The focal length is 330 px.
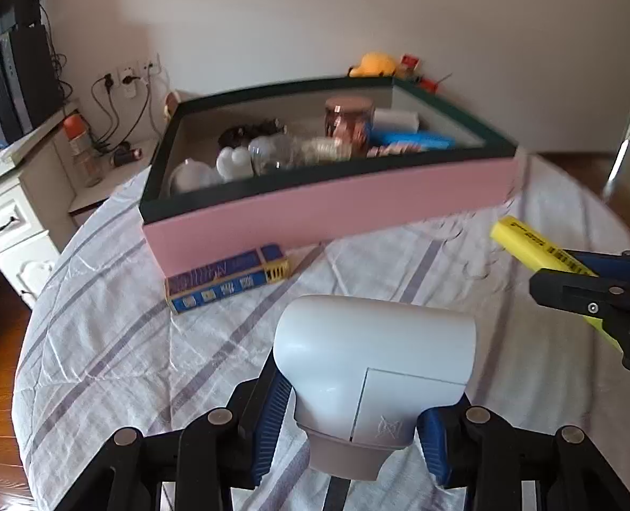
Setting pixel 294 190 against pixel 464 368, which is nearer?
pixel 464 368

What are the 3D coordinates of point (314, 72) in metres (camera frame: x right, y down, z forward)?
(-0.016, -0.748, 1.191)

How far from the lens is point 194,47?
0.99 m

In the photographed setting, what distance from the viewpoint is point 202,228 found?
193 millimetres

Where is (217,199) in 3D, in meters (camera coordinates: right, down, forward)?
(-0.058, -0.033, 0.186)

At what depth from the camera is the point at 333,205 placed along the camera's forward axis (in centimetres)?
21.0

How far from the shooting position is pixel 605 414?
0.11m

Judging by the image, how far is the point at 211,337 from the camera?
0.17 m

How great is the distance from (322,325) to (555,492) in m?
0.07

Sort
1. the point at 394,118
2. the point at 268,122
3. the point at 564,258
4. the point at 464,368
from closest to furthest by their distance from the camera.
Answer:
the point at 464,368 → the point at 564,258 → the point at 394,118 → the point at 268,122

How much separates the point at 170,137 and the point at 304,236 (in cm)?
17.8

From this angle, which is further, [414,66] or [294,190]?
[414,66]

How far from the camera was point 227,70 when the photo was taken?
1.09 metres

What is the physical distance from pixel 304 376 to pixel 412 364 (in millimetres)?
29

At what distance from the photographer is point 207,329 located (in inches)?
7.00

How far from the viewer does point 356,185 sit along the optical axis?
0.20 m

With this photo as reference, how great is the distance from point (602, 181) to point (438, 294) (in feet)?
9.05

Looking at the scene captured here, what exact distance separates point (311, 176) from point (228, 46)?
3.843ft

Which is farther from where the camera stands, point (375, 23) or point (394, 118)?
point (375, 23)

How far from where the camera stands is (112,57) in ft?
2.94

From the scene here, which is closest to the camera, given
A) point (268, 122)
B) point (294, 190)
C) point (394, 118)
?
point (294, 190)

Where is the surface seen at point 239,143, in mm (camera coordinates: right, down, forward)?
(-79, -115, 318)

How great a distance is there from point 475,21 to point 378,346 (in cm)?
172.7
